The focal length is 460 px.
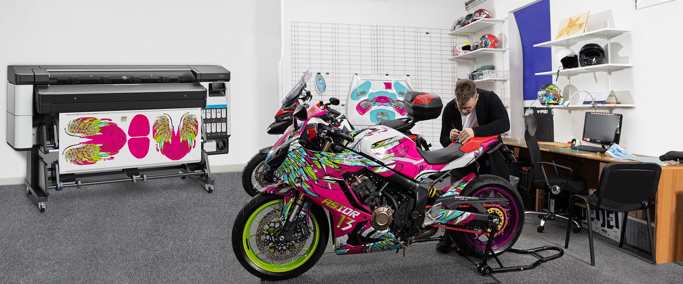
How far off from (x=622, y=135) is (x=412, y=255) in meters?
2.34

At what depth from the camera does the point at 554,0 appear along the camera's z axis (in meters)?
4.66

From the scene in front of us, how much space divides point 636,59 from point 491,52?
1903mm

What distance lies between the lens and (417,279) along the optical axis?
2550 mm

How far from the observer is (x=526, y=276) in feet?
8.50

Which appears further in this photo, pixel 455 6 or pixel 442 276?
pixel 455 6

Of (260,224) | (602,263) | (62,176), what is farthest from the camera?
(62,176)

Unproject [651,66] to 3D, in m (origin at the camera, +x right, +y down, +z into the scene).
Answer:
(2.44, -0.59, 3.65)

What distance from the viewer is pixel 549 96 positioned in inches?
168

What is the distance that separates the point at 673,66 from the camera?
3483mm

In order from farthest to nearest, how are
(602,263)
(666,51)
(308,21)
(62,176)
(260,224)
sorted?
(308,21)
(62,176)
(666,51)
(602,263)
(260,224)

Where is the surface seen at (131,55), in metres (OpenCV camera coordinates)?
(-2.56, -1.05, 5.53)

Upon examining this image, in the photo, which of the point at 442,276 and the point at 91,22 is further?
the point at 91,22

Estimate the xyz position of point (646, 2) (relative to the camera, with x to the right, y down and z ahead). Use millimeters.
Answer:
(2397, -1100, 3647)

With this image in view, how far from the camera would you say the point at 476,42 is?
18.6 feet

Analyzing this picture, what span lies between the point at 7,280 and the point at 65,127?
209 centimetres

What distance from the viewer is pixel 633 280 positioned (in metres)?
2.57

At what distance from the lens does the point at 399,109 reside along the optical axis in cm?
552

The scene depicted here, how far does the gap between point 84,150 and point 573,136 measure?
4732mm

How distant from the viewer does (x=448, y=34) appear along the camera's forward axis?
6.24 metres

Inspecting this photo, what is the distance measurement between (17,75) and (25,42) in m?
1.32

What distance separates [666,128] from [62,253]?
14.6 feet

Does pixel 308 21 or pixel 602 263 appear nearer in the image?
pixel 602 263
